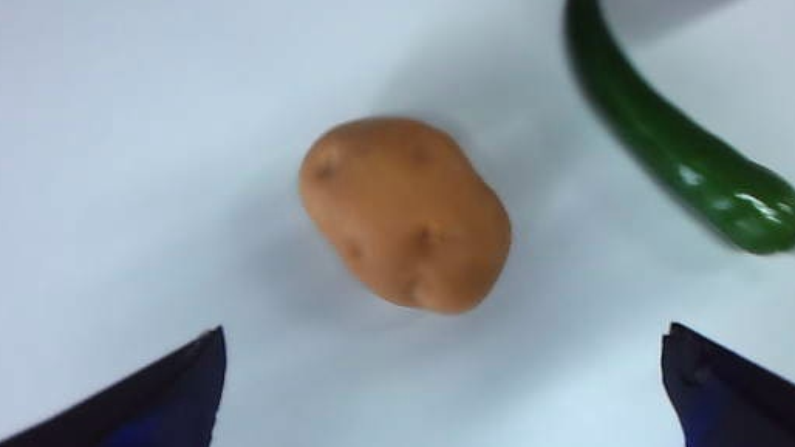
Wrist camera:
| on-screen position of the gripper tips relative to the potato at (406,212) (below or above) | below |
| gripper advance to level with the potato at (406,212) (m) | 0.123 |
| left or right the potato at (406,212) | left |
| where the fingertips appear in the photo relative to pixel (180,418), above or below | above |
